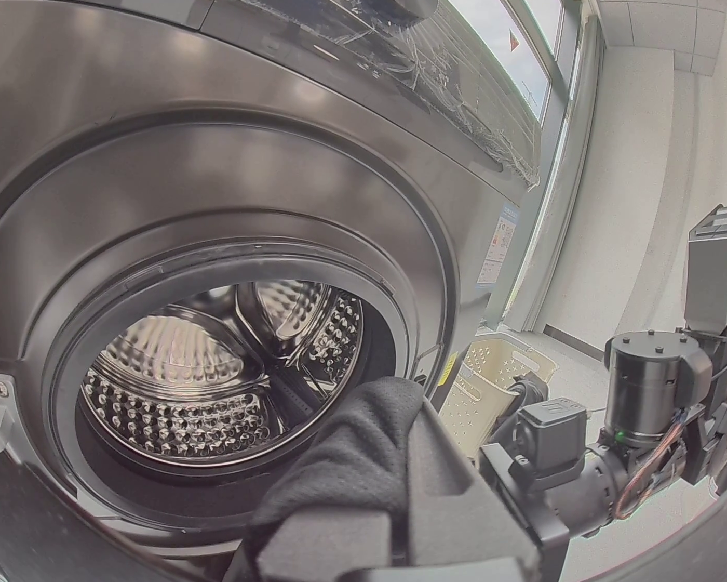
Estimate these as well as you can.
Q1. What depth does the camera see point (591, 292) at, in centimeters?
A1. 175.1

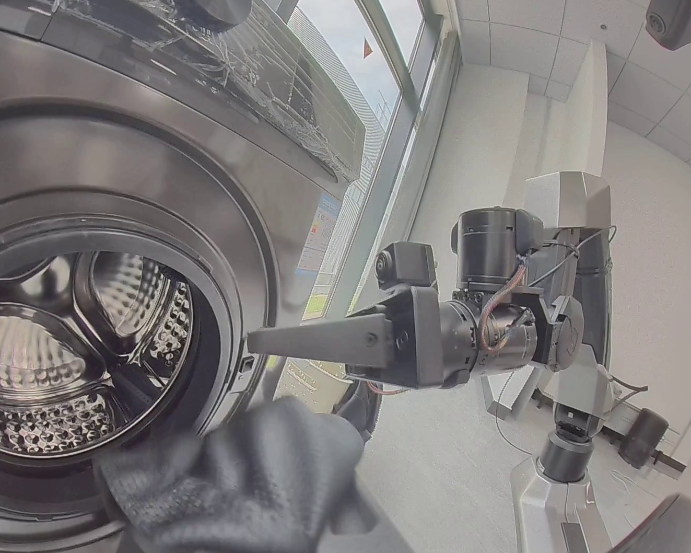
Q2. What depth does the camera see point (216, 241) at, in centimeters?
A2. 22.7

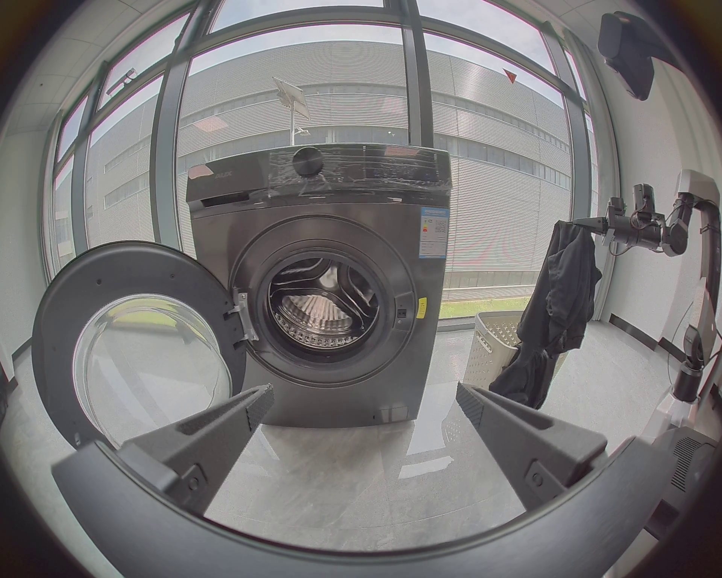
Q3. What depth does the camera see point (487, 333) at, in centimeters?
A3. 58.0

